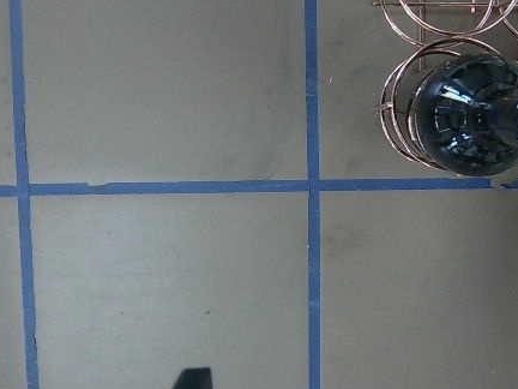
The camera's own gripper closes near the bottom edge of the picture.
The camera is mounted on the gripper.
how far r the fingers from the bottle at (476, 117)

approx 166 millimeters

